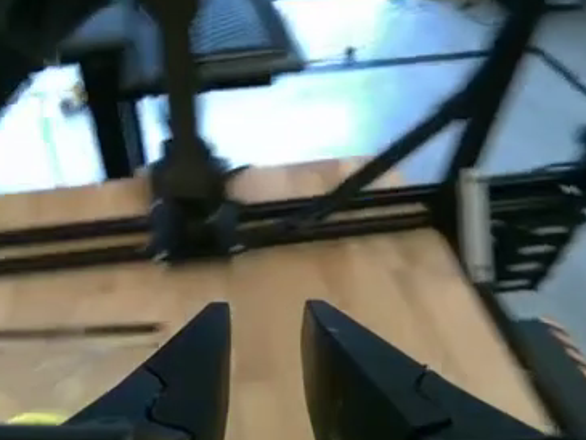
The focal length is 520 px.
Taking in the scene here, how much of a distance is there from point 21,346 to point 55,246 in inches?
6.33

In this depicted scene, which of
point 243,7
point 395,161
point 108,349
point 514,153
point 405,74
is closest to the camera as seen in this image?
point 108,349

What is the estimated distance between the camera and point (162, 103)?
1.806 ft

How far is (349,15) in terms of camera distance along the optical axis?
3.327 meters

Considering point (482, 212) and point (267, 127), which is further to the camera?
point (267, 127)

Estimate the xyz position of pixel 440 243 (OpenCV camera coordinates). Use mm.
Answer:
(209, 34, 790)

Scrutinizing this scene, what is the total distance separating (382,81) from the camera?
2787mm

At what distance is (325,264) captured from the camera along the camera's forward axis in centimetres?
74.3

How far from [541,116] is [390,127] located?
2.213 feet

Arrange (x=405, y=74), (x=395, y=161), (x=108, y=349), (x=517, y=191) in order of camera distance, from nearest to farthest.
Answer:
1. (x=108, y=349)
2. (x=395, y=161)
3. (x=517, y=191)
4. (x=405, y=74)

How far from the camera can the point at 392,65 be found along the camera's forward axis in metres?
2.922

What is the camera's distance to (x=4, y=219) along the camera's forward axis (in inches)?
28.22

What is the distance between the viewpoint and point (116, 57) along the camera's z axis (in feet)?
2.466

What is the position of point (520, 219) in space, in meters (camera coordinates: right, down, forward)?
(0.324, 0.000, 0.805)

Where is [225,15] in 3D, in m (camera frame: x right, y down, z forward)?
(-0.137, -0.410, 1.039)

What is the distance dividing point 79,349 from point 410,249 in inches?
18.59

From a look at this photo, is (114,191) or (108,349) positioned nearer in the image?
(108,349)

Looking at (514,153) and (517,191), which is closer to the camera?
(517,191)

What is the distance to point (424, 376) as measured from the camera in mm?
74

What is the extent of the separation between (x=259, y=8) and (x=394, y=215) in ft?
1.806

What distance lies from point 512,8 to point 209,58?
51.2 centimetres

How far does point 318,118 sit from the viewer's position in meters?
2.494

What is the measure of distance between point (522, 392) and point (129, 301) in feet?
1.587
